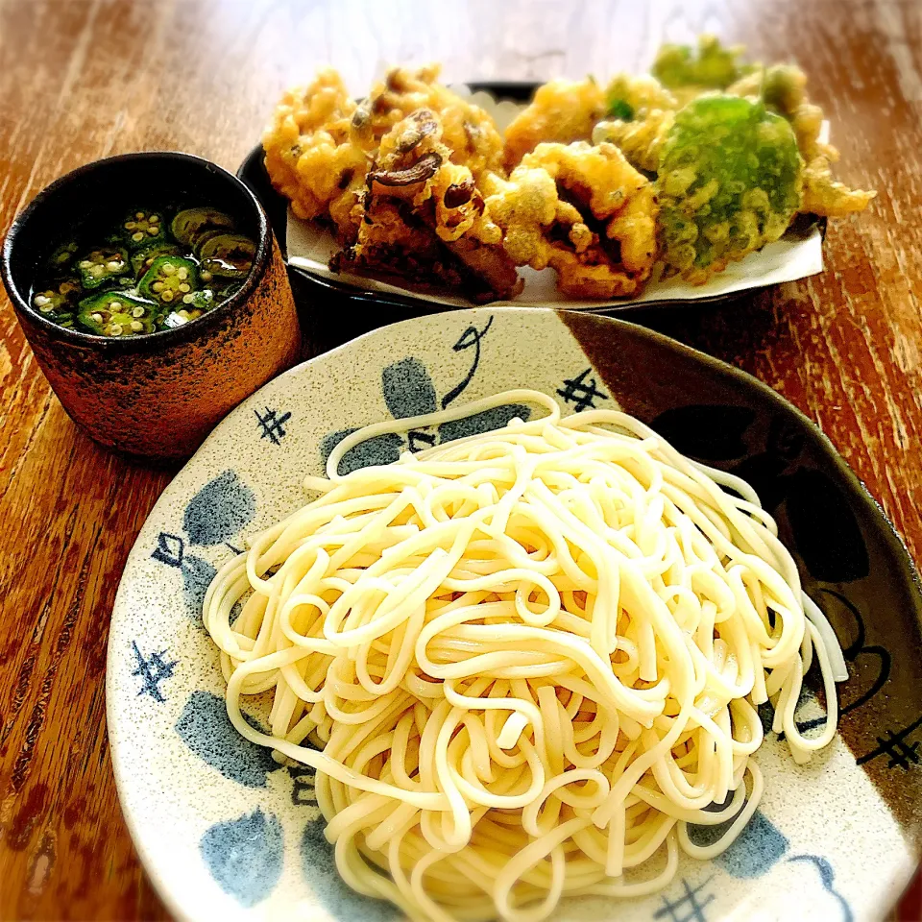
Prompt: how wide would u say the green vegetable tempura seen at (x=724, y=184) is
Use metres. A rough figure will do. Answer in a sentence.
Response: Edge to edge, the green vegetable tempura seen at (x=724, y=184) spans 0.05m.

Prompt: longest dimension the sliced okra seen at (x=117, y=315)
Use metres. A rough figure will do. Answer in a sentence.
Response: Measured along its longest side, the sliced okra seen at (x=117, y=315) is about 0.03m.

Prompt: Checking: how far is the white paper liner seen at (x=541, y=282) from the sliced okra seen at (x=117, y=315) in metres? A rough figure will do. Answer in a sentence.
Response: The actual distance between the white paper liner seen at (x=541, y=282) and the sliced okra seen at (x=117, y=315) is close to 0.16m.

